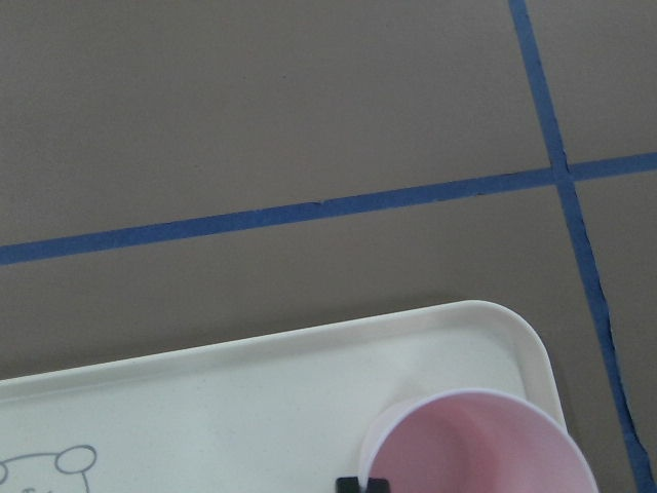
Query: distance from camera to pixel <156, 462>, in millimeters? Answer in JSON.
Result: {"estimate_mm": 224}
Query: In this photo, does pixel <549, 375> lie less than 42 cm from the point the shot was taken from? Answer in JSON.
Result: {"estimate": true}
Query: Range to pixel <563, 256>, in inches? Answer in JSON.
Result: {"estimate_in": 9.9}
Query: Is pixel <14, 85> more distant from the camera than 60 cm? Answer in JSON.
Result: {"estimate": false}
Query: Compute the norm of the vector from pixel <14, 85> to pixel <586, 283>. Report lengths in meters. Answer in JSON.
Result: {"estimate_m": 0.329}
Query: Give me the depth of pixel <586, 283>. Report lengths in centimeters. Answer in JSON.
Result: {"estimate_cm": 24.8}
